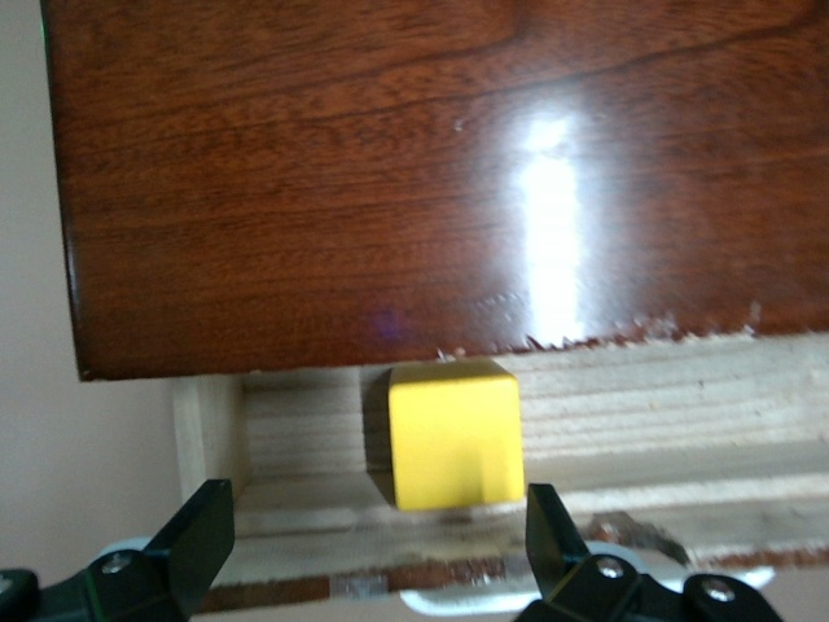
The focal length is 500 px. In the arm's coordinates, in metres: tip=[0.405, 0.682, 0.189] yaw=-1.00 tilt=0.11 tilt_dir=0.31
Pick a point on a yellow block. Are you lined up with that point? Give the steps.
Yellow block: pixel (454, 411)
Spot straight below the gripper: (387, 467)
Error right in the image: about 0.026 m
Error up in the image: about 0.022 m
Image right, in the arm's axes = (cos(yaw), sin(yaw)) = (cos(-1.00), sin(-1.00)) = (0.540, -0.841)
Image up, in the arm's axes = (-sin(yaw), cos(yaw)) = (0.841, 0.540)
Move = error right * image right + error up * image up = 0.026 * (0.540, -0.841) + 0.022 * (0.841, 0.540) = (0.033, -0.010) m
New position = tip + move = (0.405, 0.682) + (0.033, -0.010) = (0.438, 0.672) m
Length of the move = sqrt(0.033^2 + (-0.010)^2) = 0.034 m
Lined up (within 0.02 m)? 0.034 >= 0.02, so no
